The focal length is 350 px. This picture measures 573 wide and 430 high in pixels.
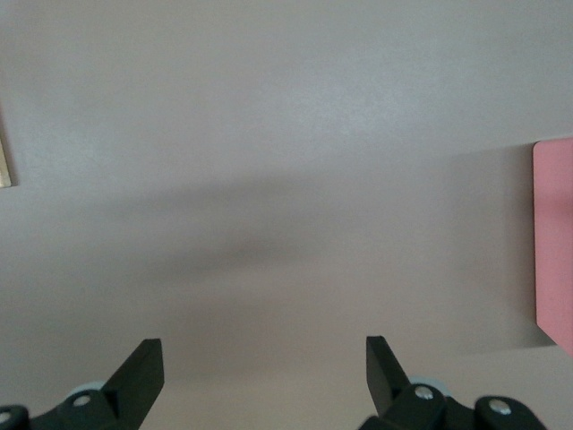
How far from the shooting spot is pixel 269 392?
60.3 cm

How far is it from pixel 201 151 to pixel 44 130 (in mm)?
245

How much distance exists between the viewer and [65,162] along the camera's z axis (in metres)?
0.534

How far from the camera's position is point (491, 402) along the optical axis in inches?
3.89

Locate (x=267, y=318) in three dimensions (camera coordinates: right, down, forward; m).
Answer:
(-0.036, 0.169, 0.575)

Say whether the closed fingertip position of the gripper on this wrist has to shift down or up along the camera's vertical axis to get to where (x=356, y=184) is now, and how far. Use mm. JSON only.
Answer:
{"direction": "up", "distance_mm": 109}

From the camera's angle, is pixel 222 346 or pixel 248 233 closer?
pixel 248 233

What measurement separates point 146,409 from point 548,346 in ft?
2.189

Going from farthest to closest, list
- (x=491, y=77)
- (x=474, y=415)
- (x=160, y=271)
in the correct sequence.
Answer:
(x=160, y=271)
(x=491, y=77)
(x=474, y=415)

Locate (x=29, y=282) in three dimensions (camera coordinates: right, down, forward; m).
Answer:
(-0.435, 0.111, 0.577)

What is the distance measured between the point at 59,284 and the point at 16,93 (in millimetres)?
305

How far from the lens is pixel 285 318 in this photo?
574 mm

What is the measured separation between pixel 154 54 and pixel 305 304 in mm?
444

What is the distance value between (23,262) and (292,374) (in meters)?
0.488

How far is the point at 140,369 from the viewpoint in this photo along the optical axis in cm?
12.7

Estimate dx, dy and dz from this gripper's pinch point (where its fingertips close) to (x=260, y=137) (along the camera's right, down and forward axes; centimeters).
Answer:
(-3.2, -17.7, 35.3)

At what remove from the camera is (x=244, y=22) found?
1.590 feet

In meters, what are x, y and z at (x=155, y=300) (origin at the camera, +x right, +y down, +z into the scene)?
(-0.222, 0.140, 0.576)

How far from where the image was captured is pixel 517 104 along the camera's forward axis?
1.620 ft

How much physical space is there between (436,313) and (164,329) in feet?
1.490

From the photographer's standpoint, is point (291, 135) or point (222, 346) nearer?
point (291, 135)

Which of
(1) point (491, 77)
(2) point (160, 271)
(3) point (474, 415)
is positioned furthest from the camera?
(2) point (160, 271)

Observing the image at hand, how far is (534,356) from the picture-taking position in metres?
0.572

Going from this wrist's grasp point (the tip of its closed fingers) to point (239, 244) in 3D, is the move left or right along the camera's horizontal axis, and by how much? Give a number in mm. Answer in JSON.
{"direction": "left", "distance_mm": 67}

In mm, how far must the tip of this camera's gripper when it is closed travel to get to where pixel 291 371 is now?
476

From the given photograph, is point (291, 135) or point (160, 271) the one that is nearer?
point (291, 135)

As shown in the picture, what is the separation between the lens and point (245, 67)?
497 mm
